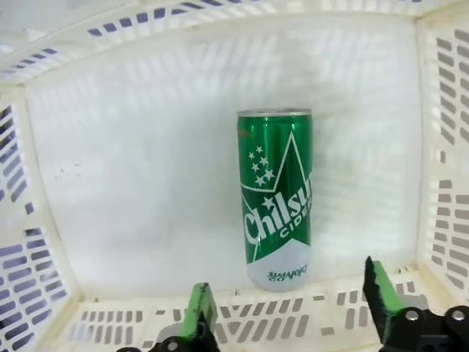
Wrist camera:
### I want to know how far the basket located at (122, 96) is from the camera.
Approx. 8.5 inches

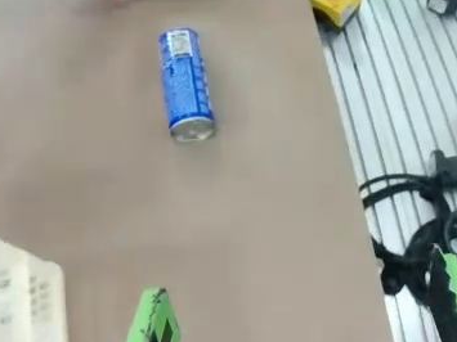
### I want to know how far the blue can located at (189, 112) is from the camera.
Approx. 19.5 inches

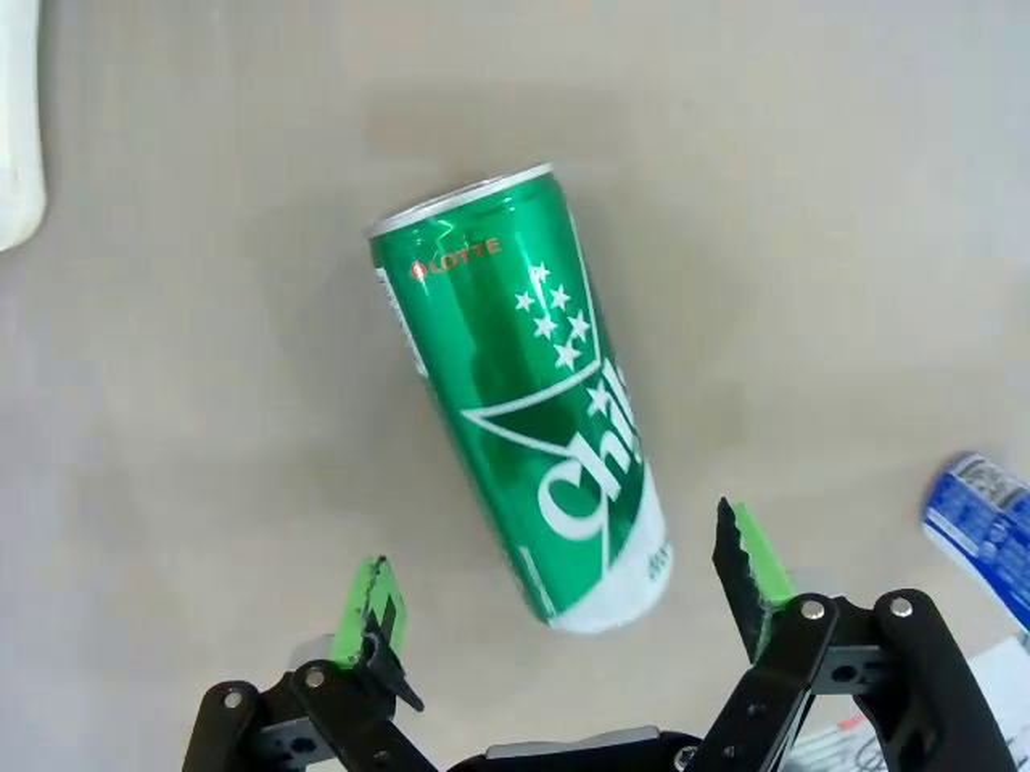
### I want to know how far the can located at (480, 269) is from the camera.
Approx. 5.1 inches

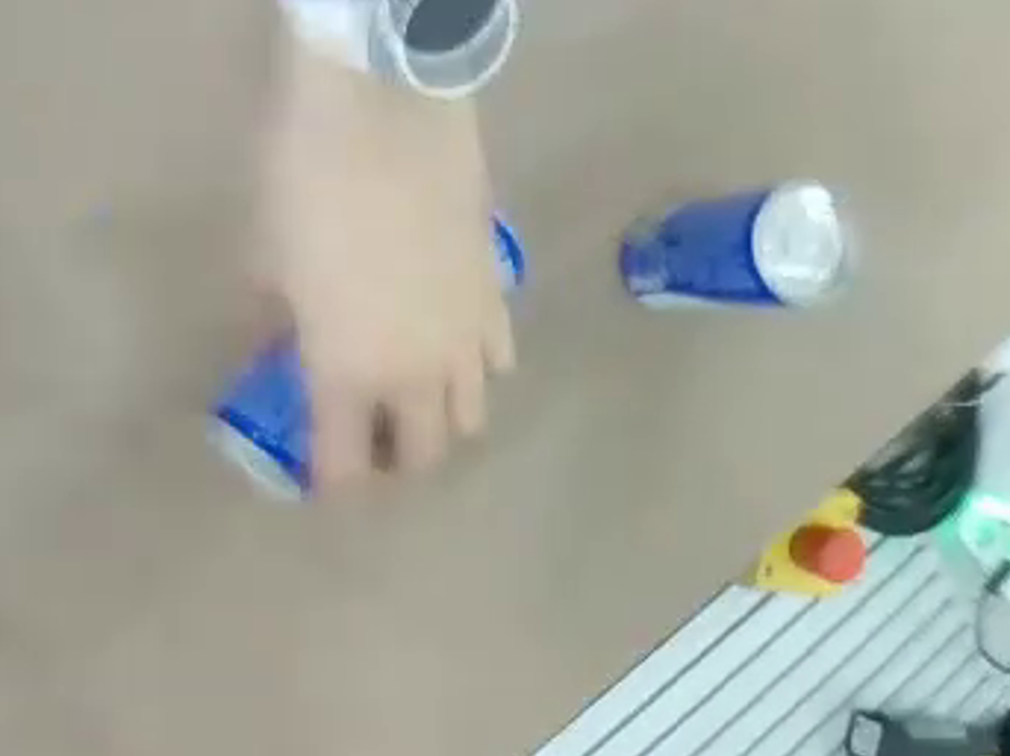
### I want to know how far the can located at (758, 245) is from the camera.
Approx. 16.6 inches

